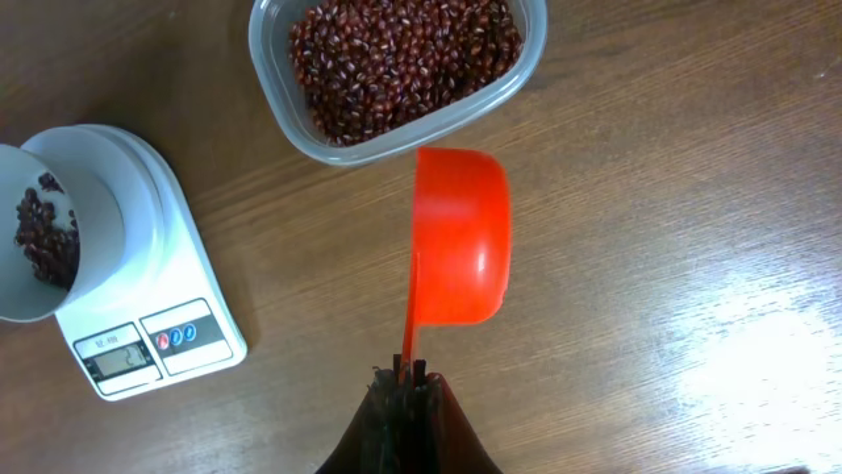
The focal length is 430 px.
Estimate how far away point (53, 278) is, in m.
0.32
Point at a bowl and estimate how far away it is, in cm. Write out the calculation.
Location: (33, 298)
Edges: (62, 165), (62, 307)
Apparent size = 307 − 165 = 142 px
Physical size ≈ 10.5 cm
Depth = focal length × physical size ÷ apparent size = 430 × 10.5 ÷ 142 = 31.8 cm
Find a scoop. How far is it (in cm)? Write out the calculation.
Location: (461, 208)
Edges: (412, 256), (507, 264)
Apparent size = √((507 − 412)² + (264 − 256)²) = 95 px
Physical size ≈ 2.5 cm
Depth = focal length × physical size ÷ apparent size = 430 × 2.5 ÷ 95 = 11.3 cm
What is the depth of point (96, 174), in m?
0.32
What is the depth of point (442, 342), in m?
0.33
